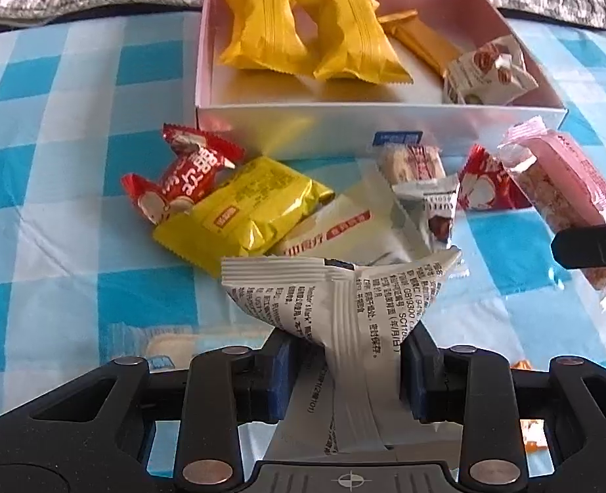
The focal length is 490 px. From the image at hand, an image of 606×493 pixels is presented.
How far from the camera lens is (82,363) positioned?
234mm

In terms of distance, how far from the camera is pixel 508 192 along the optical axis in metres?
0.286

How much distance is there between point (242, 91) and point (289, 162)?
0.257ft

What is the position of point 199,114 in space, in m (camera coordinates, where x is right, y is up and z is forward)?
(-0.061, 0.075, 0.275)

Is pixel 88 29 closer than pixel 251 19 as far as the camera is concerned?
No

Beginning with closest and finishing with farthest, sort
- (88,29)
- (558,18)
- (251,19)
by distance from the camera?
(251,19) < (88,29) < (558,18)

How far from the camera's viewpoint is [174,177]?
273 millimetres

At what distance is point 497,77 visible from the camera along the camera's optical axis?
1.004ft

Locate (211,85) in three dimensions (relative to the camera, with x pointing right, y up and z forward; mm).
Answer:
(-70, 120, 351)

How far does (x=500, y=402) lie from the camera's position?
0.077 meters

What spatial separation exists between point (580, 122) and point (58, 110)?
0.433m

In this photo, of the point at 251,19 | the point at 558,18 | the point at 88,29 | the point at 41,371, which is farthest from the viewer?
the point at 558,18

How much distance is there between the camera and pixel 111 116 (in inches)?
13.23

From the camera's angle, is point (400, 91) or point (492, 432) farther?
point (400, 91)

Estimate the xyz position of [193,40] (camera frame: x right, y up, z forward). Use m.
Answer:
(-0.099, 0.177, 0.395)

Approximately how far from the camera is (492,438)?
0.221 ft

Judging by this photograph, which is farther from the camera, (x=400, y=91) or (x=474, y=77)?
(x=400, y=91)

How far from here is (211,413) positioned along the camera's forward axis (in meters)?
0.079

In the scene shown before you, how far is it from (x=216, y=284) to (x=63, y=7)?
1.096 feet

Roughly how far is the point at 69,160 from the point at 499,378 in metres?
0.310

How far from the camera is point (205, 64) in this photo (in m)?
0.316

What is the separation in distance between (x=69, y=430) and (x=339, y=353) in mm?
70

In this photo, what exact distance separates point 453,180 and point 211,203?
5.38 inches
